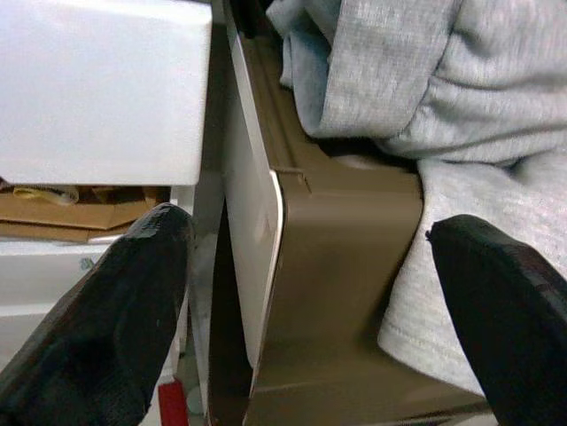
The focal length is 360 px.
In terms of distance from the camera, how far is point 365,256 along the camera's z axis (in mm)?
159

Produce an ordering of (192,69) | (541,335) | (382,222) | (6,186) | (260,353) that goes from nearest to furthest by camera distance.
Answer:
(541,335) < (382,222) < (260,353) < (192,69) < (6,186)

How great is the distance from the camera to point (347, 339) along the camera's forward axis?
188mm

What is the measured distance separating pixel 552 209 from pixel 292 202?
132mm

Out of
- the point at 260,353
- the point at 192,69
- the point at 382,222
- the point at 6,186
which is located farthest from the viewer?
the point at 6,186

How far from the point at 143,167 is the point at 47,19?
0.118m

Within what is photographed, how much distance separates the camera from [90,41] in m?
0.205

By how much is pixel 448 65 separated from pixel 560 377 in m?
0.121

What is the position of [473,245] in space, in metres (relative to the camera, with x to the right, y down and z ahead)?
(0.044, 0.007, 0.081)

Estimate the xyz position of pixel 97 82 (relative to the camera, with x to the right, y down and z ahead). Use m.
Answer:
(-0.119, -0.086, 0.224)

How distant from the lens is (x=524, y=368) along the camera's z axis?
0.065 metres

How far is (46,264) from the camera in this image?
16.17 inches

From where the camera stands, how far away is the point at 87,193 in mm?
365

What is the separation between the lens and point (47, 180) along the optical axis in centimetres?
27.9

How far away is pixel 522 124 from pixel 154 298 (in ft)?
0.563

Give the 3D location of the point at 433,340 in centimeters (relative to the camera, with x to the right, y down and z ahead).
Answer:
(7.1, 5.8, 16.4)

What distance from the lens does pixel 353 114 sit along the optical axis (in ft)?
0.502

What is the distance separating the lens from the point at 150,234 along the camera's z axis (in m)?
0.077

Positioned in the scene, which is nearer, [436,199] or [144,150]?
[436,199]

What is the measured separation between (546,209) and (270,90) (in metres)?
0.160

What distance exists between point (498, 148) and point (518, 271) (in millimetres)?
127

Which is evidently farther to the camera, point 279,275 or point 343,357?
point 343,357

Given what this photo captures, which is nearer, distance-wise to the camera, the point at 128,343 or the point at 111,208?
the point at 128,343
